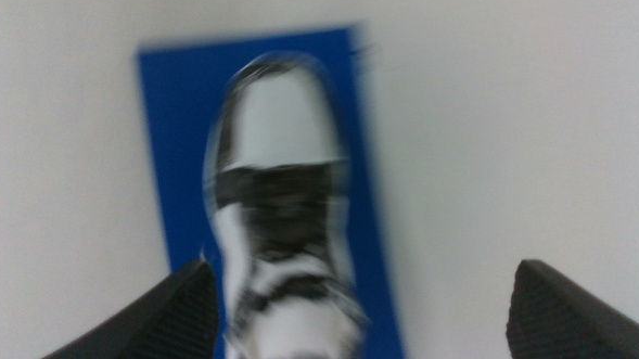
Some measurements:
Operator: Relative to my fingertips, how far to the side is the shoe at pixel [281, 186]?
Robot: Left: 2.6 cm
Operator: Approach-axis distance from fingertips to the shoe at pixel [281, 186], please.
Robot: 5.8 cm
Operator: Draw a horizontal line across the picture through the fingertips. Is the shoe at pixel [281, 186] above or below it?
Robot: Above
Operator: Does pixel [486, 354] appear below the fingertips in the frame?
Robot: Yes
